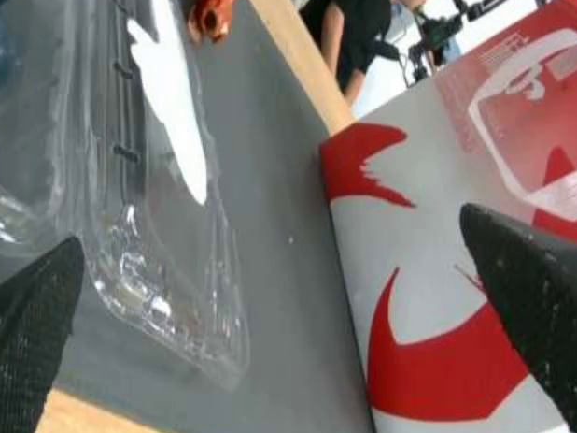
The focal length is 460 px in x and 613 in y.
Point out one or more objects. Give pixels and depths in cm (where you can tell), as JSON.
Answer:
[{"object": "long white sticker", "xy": [168, 93]}, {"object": "lid", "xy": [166, 163], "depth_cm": 22.6}]

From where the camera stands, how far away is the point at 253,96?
405 millimetres

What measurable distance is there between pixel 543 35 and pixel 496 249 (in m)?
0.406

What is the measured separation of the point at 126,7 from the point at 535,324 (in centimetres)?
21.4

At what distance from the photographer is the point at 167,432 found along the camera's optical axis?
0.564ft

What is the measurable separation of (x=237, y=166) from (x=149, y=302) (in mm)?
147

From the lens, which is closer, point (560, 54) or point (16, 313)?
point (16, 313)

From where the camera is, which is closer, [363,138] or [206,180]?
[206,180]

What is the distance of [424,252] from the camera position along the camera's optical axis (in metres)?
0.416

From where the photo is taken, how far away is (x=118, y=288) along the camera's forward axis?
167 millimetres

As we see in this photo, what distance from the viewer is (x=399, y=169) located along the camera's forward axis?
464mm

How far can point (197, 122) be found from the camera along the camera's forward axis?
280 mm

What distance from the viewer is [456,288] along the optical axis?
0.392 m

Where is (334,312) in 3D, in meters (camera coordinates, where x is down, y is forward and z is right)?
(0.064, 0.411, 0.039)

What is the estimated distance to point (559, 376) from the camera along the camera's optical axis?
0.095 metres

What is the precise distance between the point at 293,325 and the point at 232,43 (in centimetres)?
19.9

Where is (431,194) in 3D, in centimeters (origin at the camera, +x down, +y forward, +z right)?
(-1.6, 43.0, 12.8)

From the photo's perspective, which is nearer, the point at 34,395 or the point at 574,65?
the point at 34,395
